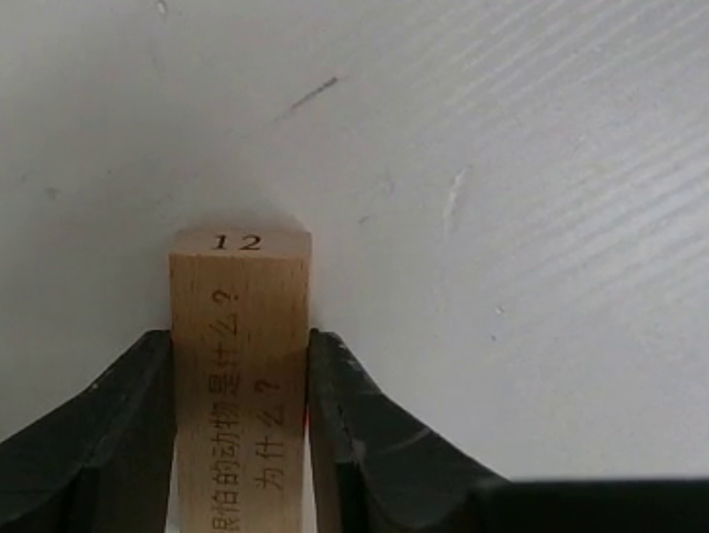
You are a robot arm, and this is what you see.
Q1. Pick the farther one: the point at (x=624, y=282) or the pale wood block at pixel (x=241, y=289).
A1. The point at (x=624, y=282)

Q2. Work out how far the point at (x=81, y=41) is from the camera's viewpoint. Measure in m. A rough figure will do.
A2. 0.13 m

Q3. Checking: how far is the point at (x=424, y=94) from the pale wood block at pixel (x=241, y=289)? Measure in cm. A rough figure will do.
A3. 5 cm

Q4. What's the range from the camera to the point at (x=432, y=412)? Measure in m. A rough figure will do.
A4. 0.16 m

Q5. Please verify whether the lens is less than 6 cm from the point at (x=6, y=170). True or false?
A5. False

